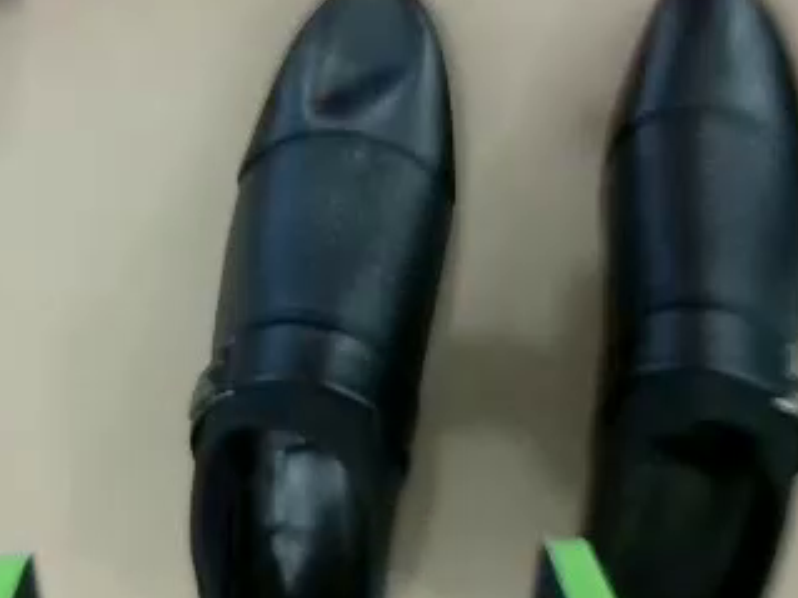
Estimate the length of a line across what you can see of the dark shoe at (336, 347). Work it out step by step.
Real size ≈ 7.3 cm
Opposite edges: (216, 326), (420, 362)
Size in pixels = sqrt((420 - 216)^2 + (362 - 326)^2) = 207 px
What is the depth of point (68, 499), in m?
0.41
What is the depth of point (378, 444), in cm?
28.8
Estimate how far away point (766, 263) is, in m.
0.27
